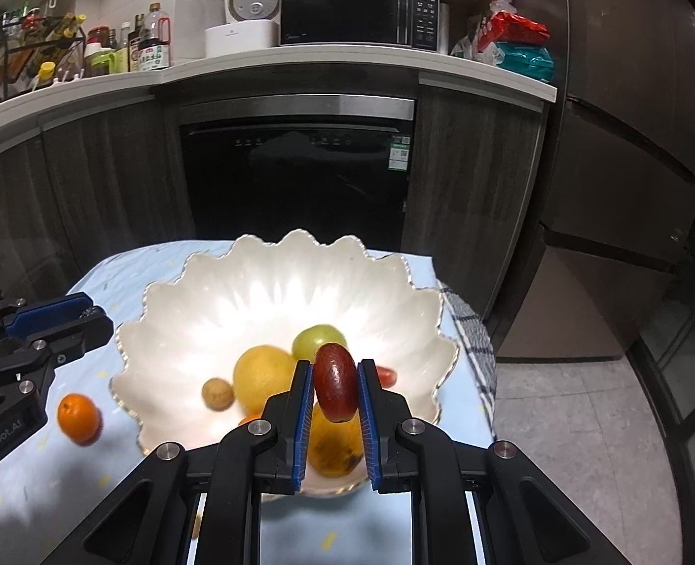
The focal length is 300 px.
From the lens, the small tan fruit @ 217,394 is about 22cm away.
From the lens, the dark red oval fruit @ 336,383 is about 11cm away.
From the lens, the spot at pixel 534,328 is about 78cm away.
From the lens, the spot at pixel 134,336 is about 22cm away.
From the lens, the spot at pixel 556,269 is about 65cm away.
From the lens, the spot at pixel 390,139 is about 64cm away.
